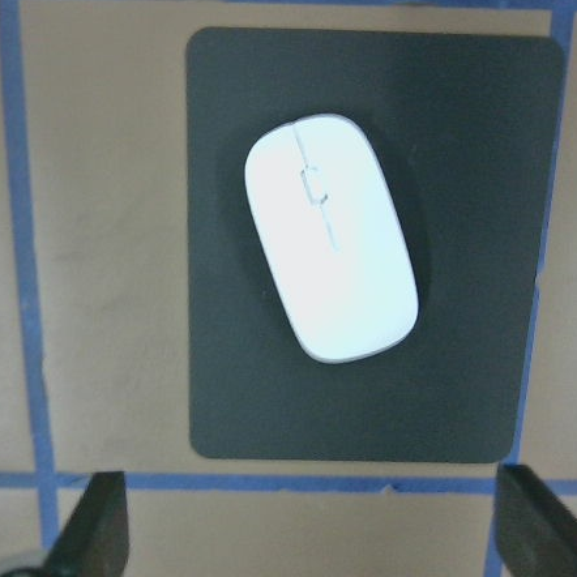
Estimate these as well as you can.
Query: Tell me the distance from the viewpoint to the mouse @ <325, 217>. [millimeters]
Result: approximately 255 millimeters
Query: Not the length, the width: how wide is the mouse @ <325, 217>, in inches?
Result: approximately 2.3 inches
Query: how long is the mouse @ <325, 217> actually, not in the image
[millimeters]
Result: approximately 110 millimeters
